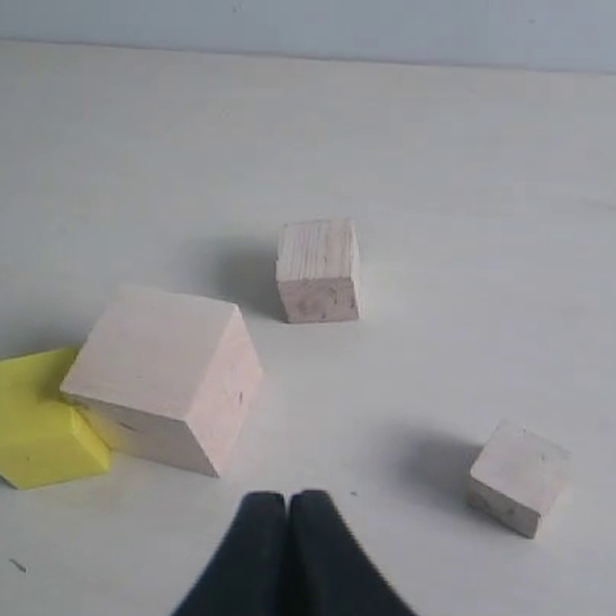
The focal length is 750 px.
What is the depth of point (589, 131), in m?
0.567
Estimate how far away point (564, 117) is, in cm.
58.0
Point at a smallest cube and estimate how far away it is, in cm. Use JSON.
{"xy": [520, 474], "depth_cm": 38.8}
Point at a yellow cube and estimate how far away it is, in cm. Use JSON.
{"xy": [32, 437], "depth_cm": 43.4}
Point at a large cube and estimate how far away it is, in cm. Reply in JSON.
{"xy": [166, 374], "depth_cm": 41.6}
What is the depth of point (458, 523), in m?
0.420
